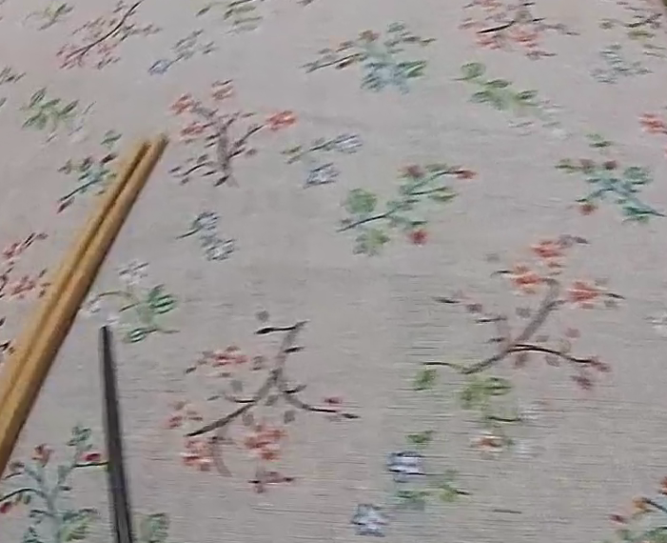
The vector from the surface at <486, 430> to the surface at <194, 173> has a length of 5.4 inches.
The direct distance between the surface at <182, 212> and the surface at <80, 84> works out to 4.1 inches.
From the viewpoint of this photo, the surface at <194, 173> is 8.5 inches away.
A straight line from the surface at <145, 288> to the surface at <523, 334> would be 4.9 inches long.
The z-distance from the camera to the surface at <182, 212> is 8.2 inches.
